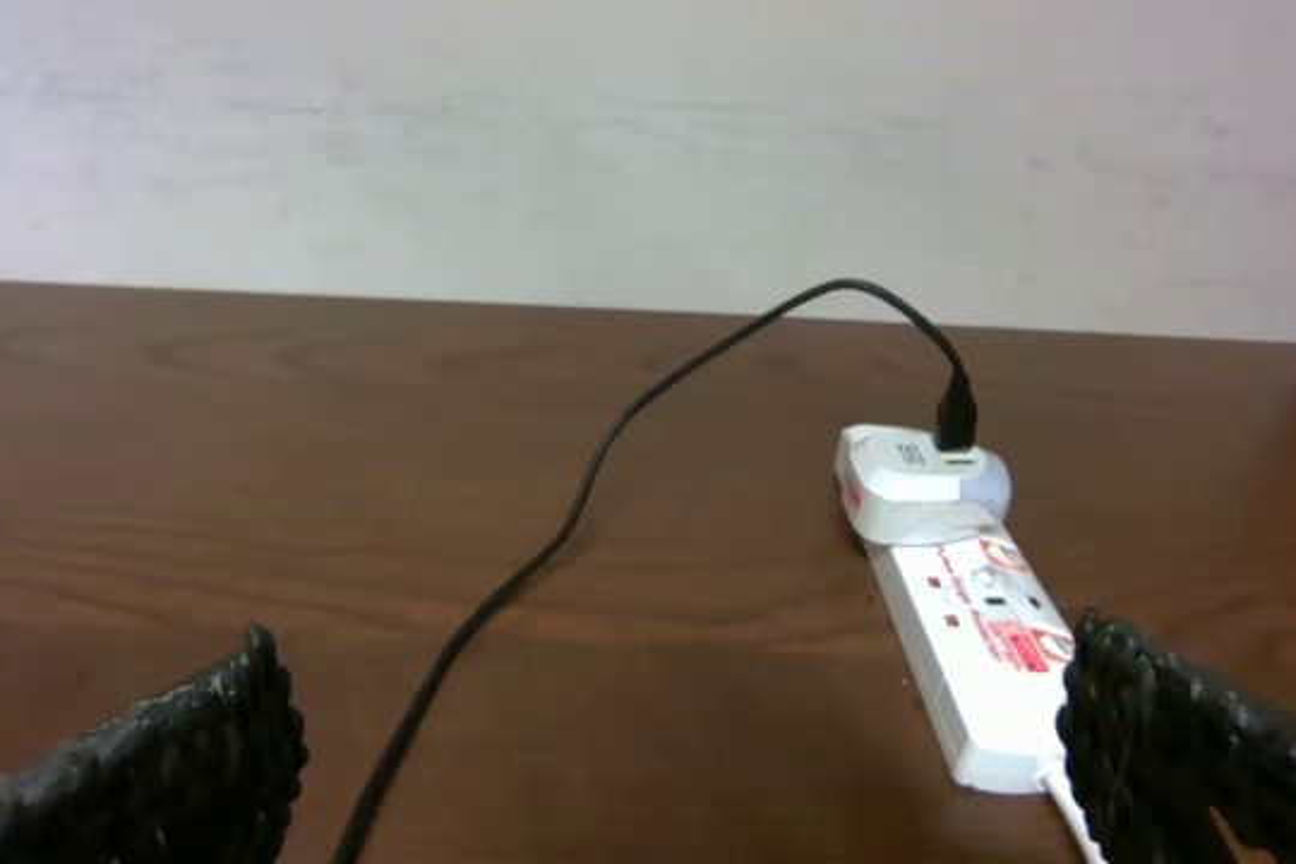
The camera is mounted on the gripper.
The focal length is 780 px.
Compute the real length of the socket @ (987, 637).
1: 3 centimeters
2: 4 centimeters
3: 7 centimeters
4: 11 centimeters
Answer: 4: 11 centimeters
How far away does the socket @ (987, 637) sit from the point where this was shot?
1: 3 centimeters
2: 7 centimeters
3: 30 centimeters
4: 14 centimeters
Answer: 3: 30 centimeters
